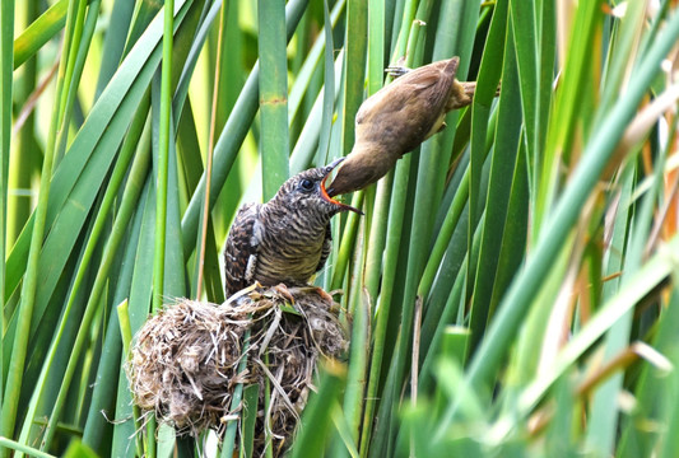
- is the brown adult bird at column 400, row 121 thinner than 2.5 inches across
(Y/N)
- Y
- How long is the woven grass nest at column 217, row 351 from one end to the other?
- Approximately 5.8 inches.
